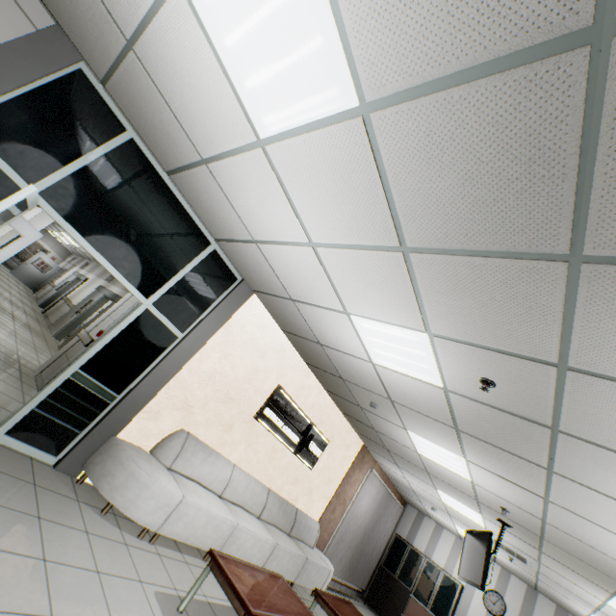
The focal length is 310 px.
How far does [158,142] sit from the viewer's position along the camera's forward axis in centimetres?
343

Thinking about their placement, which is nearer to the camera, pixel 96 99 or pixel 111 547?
pixel 111 547

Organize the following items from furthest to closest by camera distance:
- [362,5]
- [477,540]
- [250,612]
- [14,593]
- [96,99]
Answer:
[477,540], [96,99], [250,612], [14,593], [362,5]

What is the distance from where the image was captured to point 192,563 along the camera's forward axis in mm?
4000

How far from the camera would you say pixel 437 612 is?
887 centimetres

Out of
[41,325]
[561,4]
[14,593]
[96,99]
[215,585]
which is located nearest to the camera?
[561,4]

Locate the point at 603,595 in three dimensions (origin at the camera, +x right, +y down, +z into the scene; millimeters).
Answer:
(5206, 5054, 5418)

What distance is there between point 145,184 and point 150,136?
0.58 m

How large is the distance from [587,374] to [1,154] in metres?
5.27

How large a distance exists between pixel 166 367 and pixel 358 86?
3.97 metres

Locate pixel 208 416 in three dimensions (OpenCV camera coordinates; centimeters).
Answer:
(-159, 172, 490)

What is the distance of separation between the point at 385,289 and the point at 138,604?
3520mm

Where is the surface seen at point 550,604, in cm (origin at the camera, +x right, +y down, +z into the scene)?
(665, 816, 846)

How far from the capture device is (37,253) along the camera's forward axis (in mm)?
21203

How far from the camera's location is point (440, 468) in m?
5.84

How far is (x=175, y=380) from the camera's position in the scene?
442 centimetres

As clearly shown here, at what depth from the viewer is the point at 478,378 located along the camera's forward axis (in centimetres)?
298

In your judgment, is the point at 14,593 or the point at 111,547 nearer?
the point at 14,593

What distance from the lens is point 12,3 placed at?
276cm

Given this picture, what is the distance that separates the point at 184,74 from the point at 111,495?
428cm

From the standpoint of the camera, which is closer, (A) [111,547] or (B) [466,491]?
(A) [111,547]

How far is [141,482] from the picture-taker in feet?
11.7

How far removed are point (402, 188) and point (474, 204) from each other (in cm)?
44
